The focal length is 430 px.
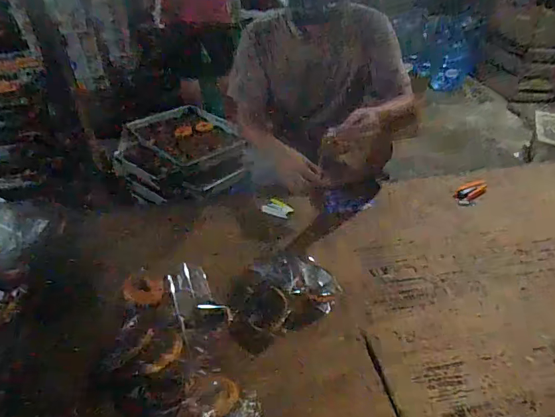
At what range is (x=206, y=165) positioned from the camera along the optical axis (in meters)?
1.290

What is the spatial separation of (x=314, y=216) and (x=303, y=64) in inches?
18.69

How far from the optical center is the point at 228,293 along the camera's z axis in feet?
2.846

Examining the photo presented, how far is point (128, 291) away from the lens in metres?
0.868

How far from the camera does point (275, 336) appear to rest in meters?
0.819

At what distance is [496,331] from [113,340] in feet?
2.369

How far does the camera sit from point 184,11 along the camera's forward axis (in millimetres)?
1120

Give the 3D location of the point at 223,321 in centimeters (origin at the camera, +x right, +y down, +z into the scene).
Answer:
(-10.4, 21.7, 82.6)

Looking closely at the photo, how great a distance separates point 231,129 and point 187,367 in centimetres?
75.5

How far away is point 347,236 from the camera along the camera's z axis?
3.440 feet

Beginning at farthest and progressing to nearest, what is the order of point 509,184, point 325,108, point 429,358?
point 325,108, point 509,184, point 429,358

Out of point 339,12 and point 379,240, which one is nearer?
point 379,240

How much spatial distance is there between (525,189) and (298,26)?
76.9 cm

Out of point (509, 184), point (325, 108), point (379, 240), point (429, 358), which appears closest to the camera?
point (429, 358)

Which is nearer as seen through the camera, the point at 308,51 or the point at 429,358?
the point at 429,358

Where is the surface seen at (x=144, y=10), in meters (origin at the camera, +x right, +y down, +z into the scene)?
(-0.325, -0.483, 1.053)

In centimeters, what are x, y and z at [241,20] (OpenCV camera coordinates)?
(-10.0, -52.5, 120.3)

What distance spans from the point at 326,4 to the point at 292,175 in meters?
0.493

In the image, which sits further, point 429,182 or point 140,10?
point 429,182

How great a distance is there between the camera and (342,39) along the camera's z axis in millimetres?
1233

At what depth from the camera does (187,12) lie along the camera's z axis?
1.122m

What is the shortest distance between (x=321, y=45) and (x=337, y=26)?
0.070 meters

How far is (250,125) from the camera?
1.306 m
